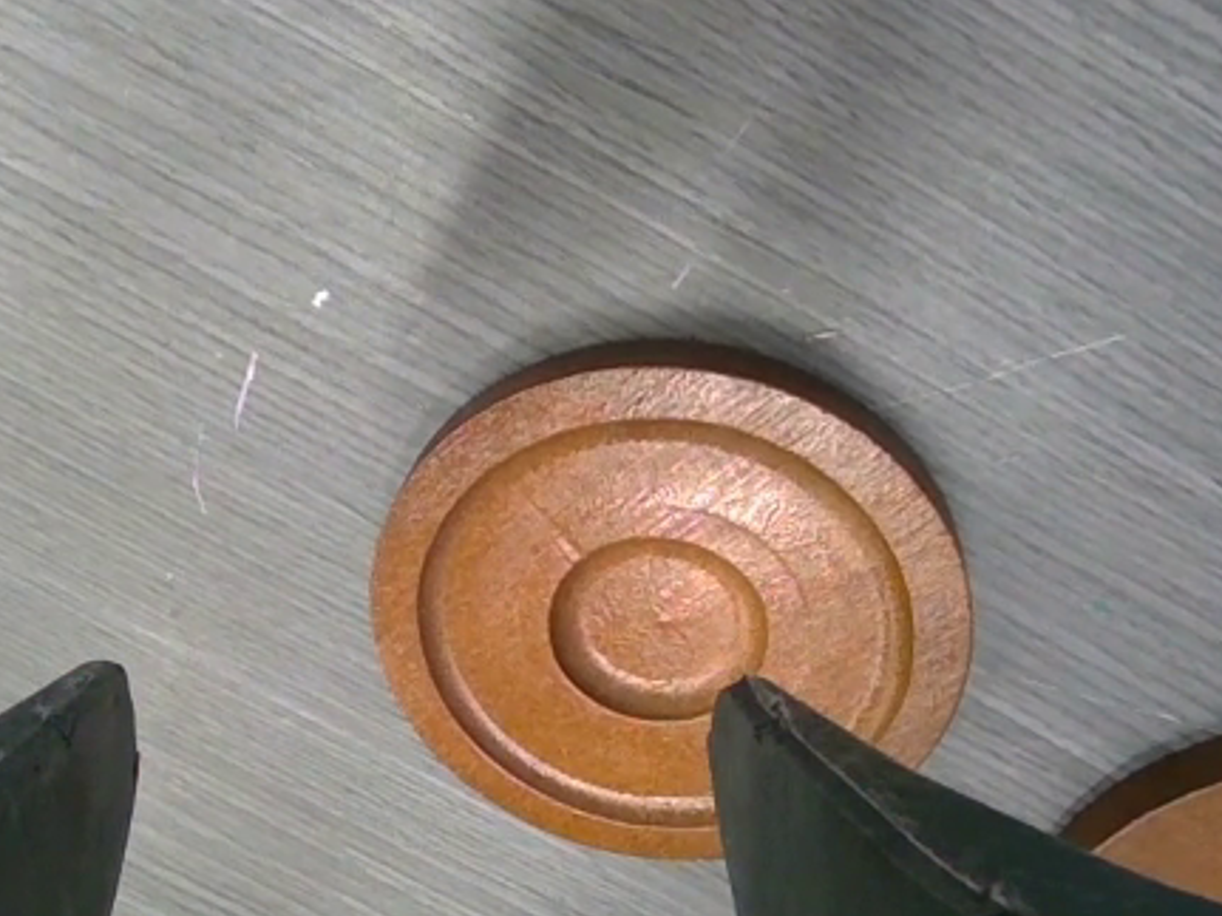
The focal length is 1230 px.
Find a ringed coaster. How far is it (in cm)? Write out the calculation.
Position in the image: (664, 531)
Edges: (406, 708), (922, 479)
Span in the image = √((922 − 406)² + (708 − 479)²) = 565 px
True span ≈ 10.7 cm
Depth = focal length × true span / span in the image = 1230 × 10.7 / 565 = 23.3 cm
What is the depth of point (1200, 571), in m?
0.21
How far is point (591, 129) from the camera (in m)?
0.20
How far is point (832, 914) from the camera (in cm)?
10.4
